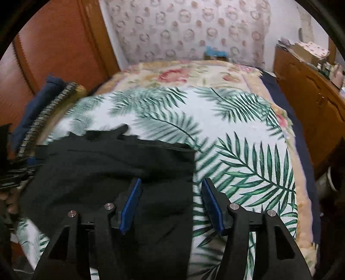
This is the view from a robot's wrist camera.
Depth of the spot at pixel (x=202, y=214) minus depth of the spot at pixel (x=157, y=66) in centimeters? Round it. -99
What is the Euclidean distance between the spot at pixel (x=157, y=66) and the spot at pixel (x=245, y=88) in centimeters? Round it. 82
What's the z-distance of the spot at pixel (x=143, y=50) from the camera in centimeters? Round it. 164
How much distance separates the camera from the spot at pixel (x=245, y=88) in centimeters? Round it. 69
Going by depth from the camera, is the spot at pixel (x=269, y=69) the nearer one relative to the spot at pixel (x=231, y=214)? no
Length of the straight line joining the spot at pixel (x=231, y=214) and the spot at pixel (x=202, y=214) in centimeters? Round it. 4
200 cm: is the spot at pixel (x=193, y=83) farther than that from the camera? no
